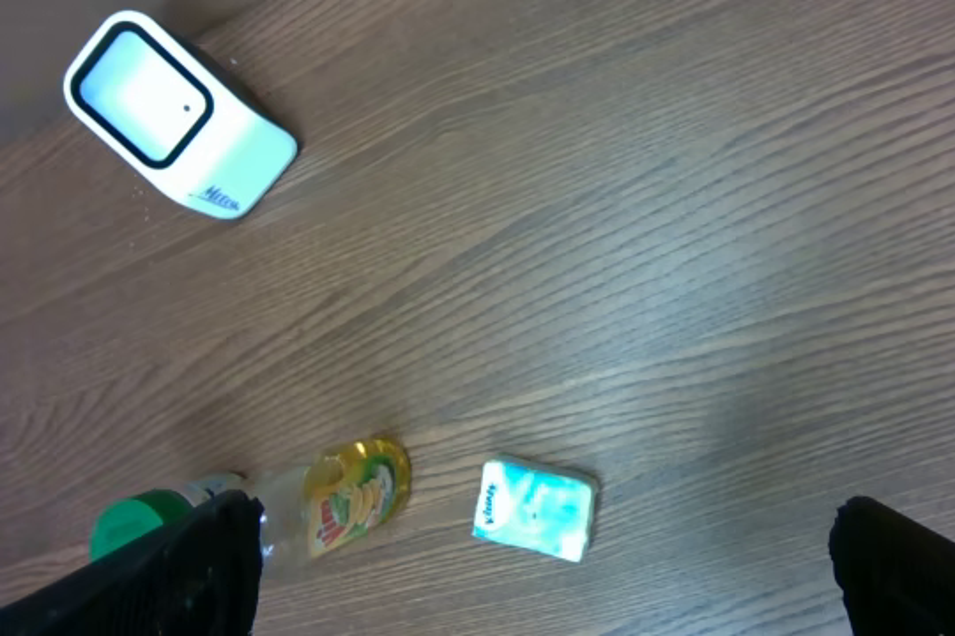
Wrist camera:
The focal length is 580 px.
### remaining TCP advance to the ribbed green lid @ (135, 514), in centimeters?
Along where the gripper points, the separation between its tips and the ribbed green lid @ (135, 514) is 20.9cm.

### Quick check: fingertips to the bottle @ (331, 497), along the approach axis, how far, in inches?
The approach-axis offset between the TCP and the bottle @ (331, 497) is 7.2in.

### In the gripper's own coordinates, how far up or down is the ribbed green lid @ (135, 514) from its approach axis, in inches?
For the arm to point straight at the ribbed green lid @ (135, 514), its up/down shift in the tool frame is 7.9in down.

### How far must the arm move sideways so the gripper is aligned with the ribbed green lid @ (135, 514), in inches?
The side offset from the fingertips to the ribbed green lid @ (135, 514) works out to 11.0in left.

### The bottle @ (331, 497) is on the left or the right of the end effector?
With respect to the fingers, the bottle @ (331, 497) is located on the left.

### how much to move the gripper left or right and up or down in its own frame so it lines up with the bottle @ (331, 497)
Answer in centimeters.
To center the bottle @ (331, 497) on the tool axis, the gripper moves 13.4cm left and 16.2cm down.

